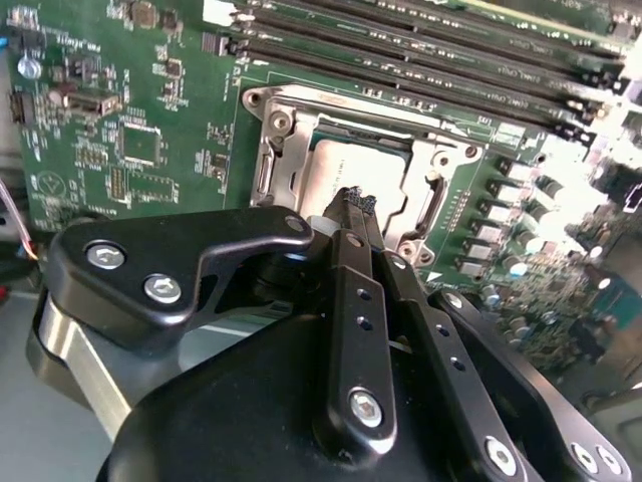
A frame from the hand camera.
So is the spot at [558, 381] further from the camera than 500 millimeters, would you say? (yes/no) No.
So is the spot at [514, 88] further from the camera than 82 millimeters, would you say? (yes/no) Yes.
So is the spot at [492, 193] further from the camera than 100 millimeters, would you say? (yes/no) Yes.
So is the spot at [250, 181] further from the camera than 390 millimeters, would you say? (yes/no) No.
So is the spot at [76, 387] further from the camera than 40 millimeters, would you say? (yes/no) Yes.
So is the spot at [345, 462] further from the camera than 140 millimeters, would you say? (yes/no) No.
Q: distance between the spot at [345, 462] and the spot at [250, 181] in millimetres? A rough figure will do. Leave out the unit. 136
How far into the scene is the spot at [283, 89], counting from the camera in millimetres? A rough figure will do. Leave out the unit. 156
